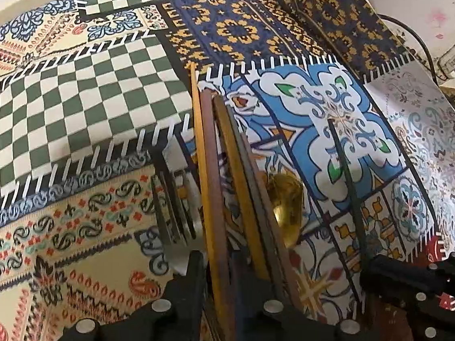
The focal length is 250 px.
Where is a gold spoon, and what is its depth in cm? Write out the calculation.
Pixel: (287, 199)
Edges: (279, 172), (299, 234)
Span in pixels = √((299 - 279)² + (234 - 172)²) = 65 px
Actual span ≈ 4.0 cm
Distance from the camera = focal length · actual span / span in pixels = 250 · 4.0 / 65 = 15.4 cm
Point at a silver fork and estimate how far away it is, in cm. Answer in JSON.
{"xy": [174, 211], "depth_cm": 14.0}
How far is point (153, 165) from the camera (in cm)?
14.5
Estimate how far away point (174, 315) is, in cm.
7.5
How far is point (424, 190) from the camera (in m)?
0.191
